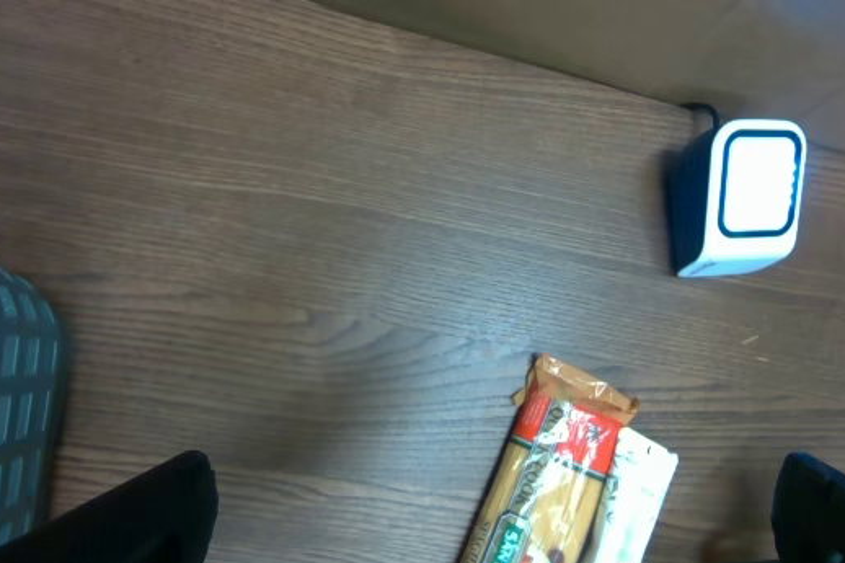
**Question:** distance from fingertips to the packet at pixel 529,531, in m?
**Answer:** Right now, the packet at pixel 529,531 is 0.338 m from the gripper tips.

